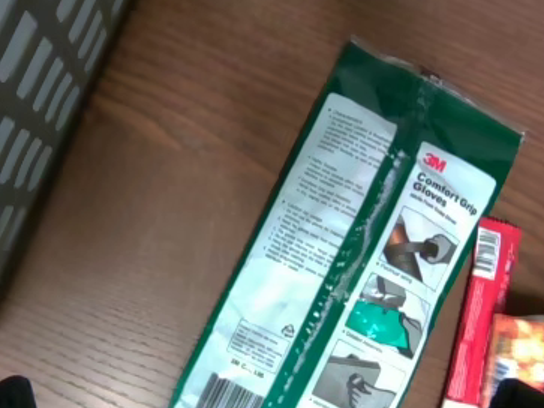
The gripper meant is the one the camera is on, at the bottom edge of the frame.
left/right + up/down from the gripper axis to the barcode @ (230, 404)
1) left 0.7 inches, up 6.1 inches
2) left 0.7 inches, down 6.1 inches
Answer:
2
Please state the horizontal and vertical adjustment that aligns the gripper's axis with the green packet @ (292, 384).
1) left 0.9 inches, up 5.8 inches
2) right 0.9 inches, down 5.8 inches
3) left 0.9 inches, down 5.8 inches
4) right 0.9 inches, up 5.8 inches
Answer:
2
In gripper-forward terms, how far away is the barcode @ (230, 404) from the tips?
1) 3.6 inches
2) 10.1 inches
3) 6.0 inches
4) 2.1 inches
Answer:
3
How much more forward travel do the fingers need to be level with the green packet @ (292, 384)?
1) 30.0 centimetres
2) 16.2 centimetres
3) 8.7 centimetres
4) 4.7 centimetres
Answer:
2
